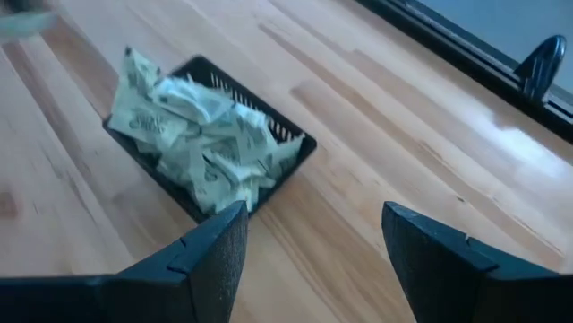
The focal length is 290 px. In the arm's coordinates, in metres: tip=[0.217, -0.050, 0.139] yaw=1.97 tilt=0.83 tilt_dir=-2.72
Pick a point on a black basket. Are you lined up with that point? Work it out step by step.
Black basket: at (206, 73)
Going straight down, the gripper lands at: (308, 267)
Offset right in the image ≈ -0.101 m
Offset up in the image ≈ 0.178 m
Image right, in the arm's axes = (cos(yaw), sin(yaw)) = (cos(1.97), sin(1.97)) = (-0.389, 0.921)
Image up, in the arm's axes = (-sin(yaw), cos(yaw)) = (-0.921, -0.389)
Move = offset right · image right + offset up · image up = -0.101 · (-0.389, 0.921) + 0.178 · (-0.921, -0.389) = (-0.125, -0.162) m
New position = tip + move = (0.217, -0.050) + (-0.125, -0.162) = (0.092, -0.212) m
Length of the move = √((-0.125)² + (-0.162)²) = 0.205 m
Lined up (within 0.02 m)? 0.205 ≥ 0.02, so no
